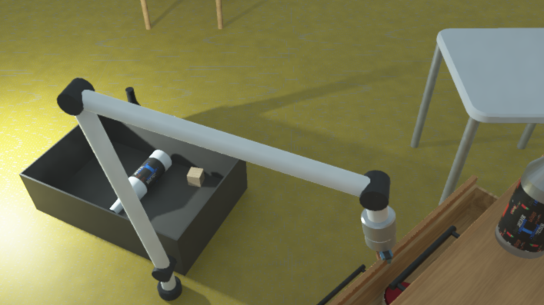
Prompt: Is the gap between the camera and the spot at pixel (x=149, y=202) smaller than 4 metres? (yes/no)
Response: yes

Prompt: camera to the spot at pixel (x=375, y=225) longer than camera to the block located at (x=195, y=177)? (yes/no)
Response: no

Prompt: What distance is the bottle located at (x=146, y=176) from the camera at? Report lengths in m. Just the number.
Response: 1.62

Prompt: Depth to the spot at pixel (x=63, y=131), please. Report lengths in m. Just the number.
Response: 1.91

